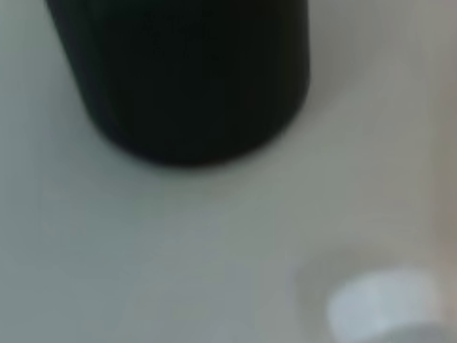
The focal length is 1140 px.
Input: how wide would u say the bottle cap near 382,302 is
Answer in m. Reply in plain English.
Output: Just about 0.017 m.
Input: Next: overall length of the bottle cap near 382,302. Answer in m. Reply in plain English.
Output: Best guess, 0.033 m.
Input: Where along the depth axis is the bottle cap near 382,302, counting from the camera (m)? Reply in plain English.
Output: The depth is 0.336 m.
